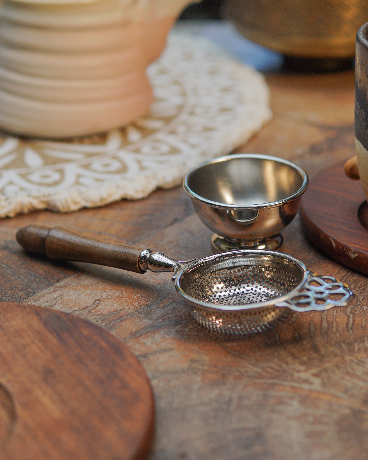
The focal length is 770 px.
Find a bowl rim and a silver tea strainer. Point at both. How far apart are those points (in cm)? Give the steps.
Bowl rim: at (250, 205), depth: about 39.2 cm
Silver tea strainer: at (210, 278), depth: about 38.7 cm
Offset in the image plane: about 4.2 cm
Depth offset = 39.2 - 38.7 = 0.5 cm
Straight-line distance = sqrt(offset in the image plane^2 + depth offset^2) = sqrt(4.2^2 + 0.5^2) = 4.2 cm
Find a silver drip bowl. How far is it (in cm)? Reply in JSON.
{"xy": [246, 198], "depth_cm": 45.6}
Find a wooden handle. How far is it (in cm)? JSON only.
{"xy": [77, 248], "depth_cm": 41.0}
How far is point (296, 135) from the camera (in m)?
0.601
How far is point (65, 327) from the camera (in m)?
0.361
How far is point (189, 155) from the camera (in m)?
0.554
